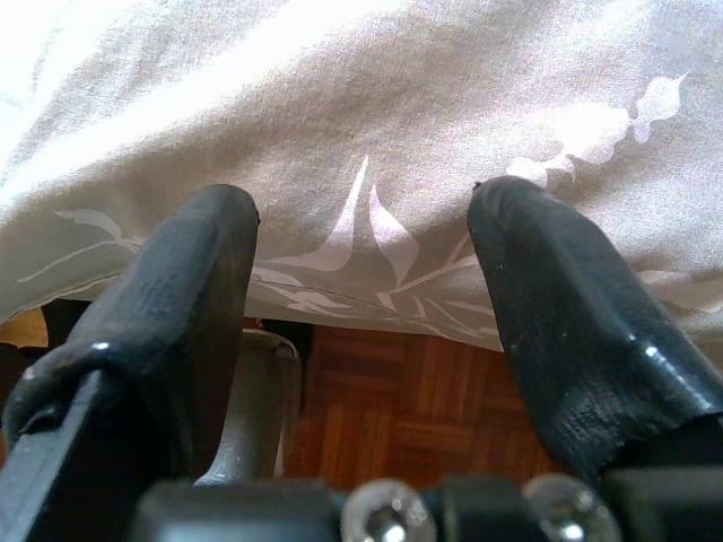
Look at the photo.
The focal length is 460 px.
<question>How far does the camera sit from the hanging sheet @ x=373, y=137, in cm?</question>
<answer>11.6 cm.</answer>
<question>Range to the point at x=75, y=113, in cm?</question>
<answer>11.7 cm.</answer>
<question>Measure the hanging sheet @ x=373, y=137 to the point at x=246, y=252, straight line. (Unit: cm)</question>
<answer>4.8 cm.</answer>
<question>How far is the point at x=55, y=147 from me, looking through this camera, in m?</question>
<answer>0.119 m.</answer>
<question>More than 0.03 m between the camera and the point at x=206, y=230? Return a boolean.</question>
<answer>True</answer>
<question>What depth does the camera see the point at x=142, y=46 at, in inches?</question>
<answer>4.3 in.</answer>
